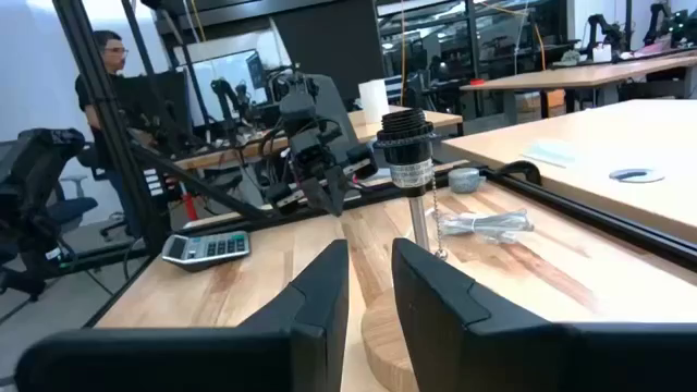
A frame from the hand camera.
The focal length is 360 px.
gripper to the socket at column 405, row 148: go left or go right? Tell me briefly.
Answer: To grasp the socket at column 405, row 148, the jaws have to slide right.
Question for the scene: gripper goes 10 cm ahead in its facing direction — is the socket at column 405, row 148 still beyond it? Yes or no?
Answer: Yes.
